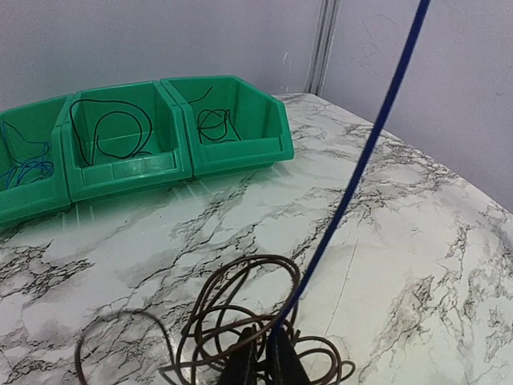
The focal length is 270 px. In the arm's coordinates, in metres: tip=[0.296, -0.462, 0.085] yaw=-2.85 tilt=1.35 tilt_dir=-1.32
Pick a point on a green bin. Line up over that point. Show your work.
Green bin: pixel (237, 128)
Where the gripper would land: (246, 382)
Error right in the image ≈ -0.027 m
Error up in the image ≈ 0.340 m
Image right, in the arm's axes = (cos(yaw), sin(yaw)) = (cos(-2.85), sin(-2.85)) = (-0.958, -0.287)
Image up, in the arm's axes = (-sin(yaw), cos(yaw)) = (0.287, -0.958)
Move = error right * image right + error up * image up = -0.027 * (-0.958, -0.287) + 0.340 * (0.287, -0.958) = (0.123, -0.318) m
Goal = tip + move = (0.296, -0.462) + (0.123, -0.318) = (0.419, -0.780) m
Distance to move = sqrt(0.123^2 + (-0.318)^2) = 0.341 m
Lined up before the move (within 0.02 m)? 0.341 >= 0.02, so no
